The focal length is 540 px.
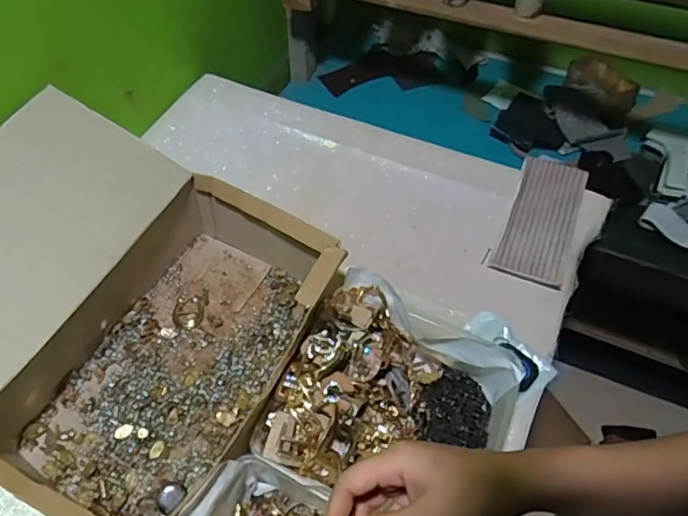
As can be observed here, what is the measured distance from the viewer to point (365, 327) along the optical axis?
517mm

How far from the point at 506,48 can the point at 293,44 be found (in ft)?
1.374

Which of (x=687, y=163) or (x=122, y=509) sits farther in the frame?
(x=687, y=163)

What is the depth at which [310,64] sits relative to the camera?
3.427 ft

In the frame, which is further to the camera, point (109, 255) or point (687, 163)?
point (687, 163)

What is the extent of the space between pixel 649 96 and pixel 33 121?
100.5 centimetres

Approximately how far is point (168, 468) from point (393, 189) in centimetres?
42.3

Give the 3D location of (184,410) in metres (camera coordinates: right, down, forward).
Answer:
(-0.161, 0.153, 0.533)

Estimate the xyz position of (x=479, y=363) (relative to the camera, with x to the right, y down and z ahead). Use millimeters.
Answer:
(127, 100, 522)

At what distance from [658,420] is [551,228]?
2.787ft

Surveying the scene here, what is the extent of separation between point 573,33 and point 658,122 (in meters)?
0.362

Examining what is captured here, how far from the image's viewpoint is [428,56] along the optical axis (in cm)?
108.3

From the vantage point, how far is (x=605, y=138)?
92.4 centimetres

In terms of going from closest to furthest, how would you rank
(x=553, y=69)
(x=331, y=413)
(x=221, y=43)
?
(x=331, y=413) → (x=221, y=43) → (x=553, y=69)

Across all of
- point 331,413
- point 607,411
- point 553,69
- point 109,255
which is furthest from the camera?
point 607,411

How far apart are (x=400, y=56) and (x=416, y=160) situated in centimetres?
43.1

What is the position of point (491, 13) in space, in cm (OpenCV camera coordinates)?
(19.8, -33.1, 74.7)

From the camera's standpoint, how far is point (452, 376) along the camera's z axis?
557mm

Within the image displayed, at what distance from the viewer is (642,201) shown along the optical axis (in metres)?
0.862

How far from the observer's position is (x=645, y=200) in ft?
2.796

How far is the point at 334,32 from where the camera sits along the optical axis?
1193mm

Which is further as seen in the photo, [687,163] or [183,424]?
[687,163]

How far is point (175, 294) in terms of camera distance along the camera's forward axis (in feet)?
2.018
